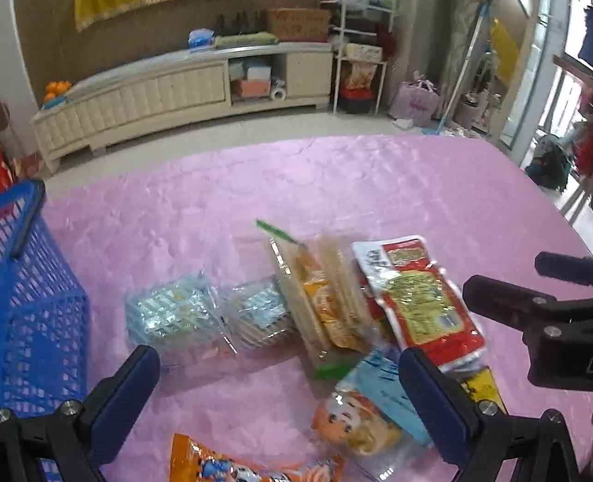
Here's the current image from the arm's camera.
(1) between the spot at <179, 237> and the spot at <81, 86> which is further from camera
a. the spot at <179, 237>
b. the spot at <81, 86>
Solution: b.
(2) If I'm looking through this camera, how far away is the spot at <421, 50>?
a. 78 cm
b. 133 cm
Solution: b.
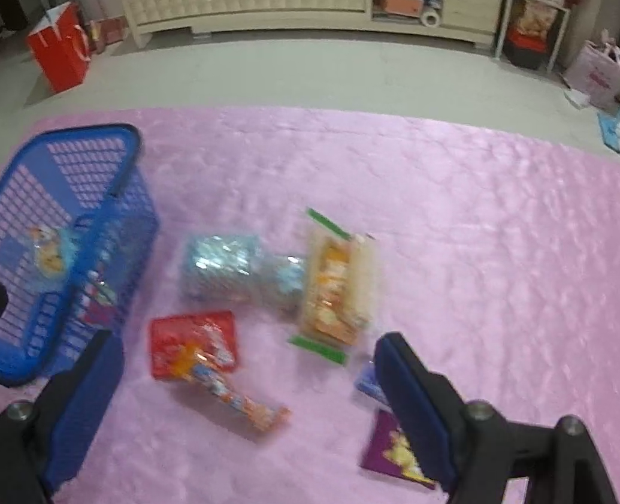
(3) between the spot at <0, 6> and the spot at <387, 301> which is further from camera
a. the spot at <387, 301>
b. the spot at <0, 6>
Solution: b.
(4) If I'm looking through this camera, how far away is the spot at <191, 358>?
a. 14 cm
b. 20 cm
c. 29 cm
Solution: c.
